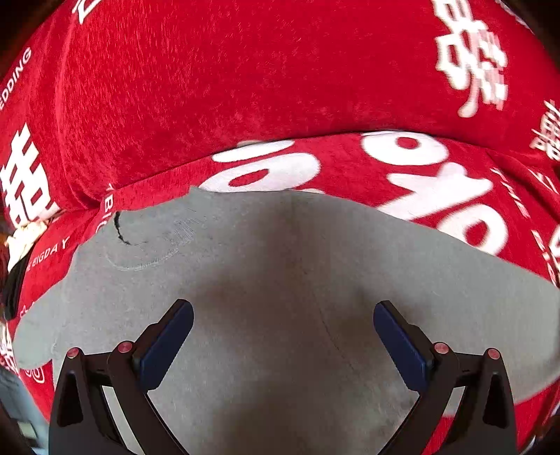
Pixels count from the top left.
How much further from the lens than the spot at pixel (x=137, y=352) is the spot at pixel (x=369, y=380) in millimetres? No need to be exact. by 45 millimeters
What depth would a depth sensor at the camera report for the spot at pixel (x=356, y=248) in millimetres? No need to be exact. It's 154 millimeters away.
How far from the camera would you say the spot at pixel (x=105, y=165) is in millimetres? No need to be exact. Around 226 millimeters.
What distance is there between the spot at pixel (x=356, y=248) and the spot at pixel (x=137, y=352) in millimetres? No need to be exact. ~149 millimeters
